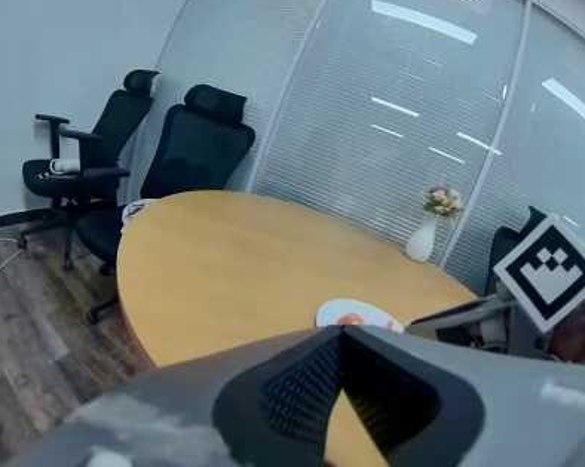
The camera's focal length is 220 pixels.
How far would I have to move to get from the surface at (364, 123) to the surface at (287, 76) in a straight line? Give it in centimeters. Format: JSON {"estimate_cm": 46.9}
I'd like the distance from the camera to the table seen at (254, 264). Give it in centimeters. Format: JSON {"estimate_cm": 40.1}
